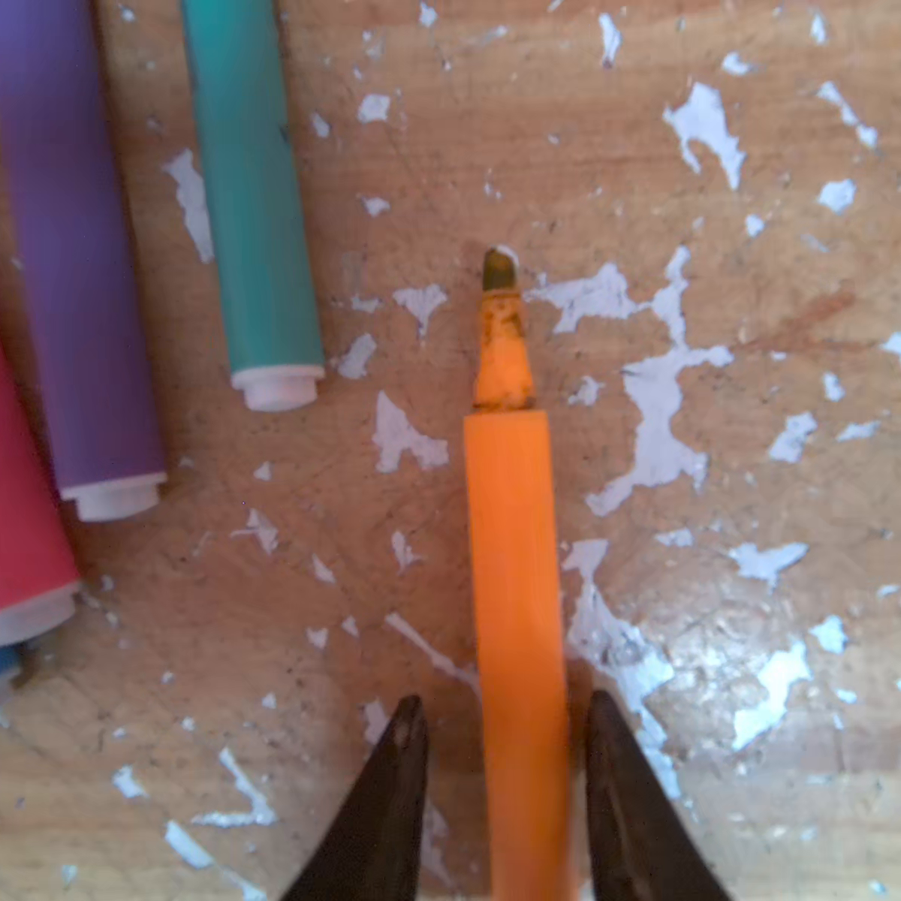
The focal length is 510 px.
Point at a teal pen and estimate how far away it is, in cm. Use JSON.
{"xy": [239, 95], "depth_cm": 8.6}
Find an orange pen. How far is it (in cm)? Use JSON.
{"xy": [504, 433], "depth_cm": 8.1}
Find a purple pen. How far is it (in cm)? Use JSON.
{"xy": [73, 239], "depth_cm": 8.6}
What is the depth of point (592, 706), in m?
0.09
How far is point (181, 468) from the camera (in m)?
0.10
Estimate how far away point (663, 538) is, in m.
0.10
